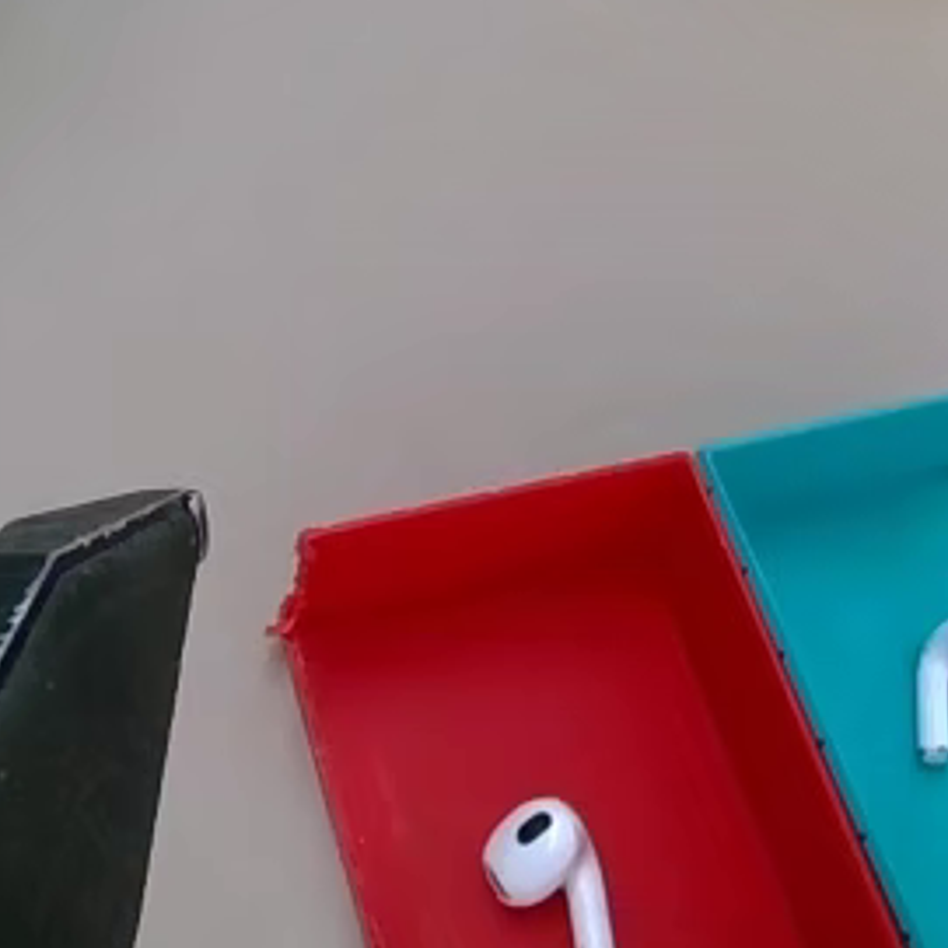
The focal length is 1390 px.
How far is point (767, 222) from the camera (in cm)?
31.7
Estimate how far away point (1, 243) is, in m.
0.277
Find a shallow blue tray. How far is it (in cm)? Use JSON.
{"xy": [865, 536], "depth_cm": 27.3}
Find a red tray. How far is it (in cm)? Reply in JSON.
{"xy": [547, 638], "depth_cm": 24.9}
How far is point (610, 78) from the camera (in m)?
0.333
